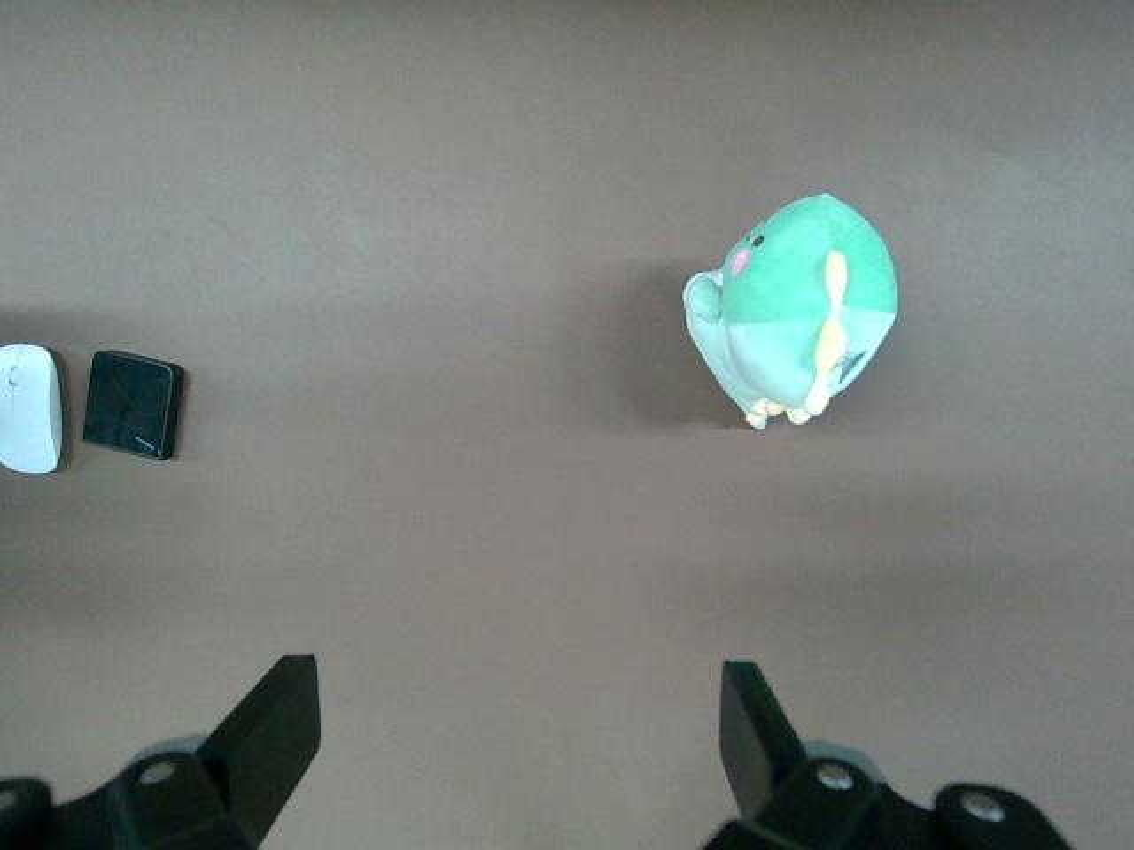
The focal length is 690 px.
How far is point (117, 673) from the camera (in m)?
0.632
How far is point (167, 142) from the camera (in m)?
0.568
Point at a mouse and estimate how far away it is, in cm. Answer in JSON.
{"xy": [31, 406], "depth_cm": 58.7}
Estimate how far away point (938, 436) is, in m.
0.573
